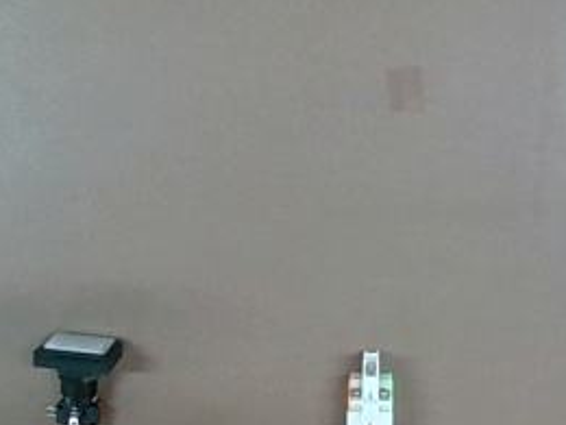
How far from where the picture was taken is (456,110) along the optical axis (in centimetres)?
56.6

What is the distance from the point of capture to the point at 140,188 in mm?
590

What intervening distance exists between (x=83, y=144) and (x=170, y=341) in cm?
14.5

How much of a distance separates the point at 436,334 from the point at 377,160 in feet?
0.41

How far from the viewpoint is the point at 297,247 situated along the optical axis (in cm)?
58.1

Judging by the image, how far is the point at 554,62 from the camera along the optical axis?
55.8 centimetres

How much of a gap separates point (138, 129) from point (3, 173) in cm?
9.7

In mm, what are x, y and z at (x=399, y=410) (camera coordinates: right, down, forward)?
(81, 138, 577)

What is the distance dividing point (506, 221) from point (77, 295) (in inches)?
11.75

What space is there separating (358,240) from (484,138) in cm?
11.0

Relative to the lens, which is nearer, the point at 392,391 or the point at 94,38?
the point at 392,391

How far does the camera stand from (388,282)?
57.5 cm

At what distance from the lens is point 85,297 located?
0.60 m

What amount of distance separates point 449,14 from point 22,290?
0.35 meters

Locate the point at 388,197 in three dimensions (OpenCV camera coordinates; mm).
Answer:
(72, -10, 573)

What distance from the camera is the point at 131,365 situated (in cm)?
59.5

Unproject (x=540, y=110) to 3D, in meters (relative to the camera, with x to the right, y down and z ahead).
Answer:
(0.175, -0.069, 0.561)

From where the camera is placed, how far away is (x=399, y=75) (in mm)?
569

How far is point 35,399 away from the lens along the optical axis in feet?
1.98

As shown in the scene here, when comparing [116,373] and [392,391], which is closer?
[392,391]
